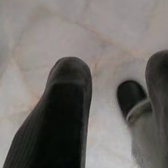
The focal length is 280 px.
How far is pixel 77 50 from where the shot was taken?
65.2 centimetres

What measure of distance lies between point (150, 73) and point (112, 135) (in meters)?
0.579

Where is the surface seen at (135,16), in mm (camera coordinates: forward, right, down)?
(633, 123, -160)

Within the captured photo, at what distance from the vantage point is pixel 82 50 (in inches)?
25.66

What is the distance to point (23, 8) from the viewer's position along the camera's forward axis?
65.6 cm

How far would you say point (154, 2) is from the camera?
627mm

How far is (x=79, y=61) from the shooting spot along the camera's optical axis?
0.111 meters

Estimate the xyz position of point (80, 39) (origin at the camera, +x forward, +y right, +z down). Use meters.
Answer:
(0.650, -0.008, -0.106)

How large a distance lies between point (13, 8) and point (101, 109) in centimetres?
32.2

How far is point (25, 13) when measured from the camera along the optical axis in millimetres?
656

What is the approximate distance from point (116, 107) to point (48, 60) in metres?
0.197

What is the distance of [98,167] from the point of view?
2.180 ft

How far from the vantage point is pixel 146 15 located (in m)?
0.631

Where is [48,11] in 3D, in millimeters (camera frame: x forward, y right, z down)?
(650, -85, -173)

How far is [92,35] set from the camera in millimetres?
646

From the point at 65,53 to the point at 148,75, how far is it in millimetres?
566
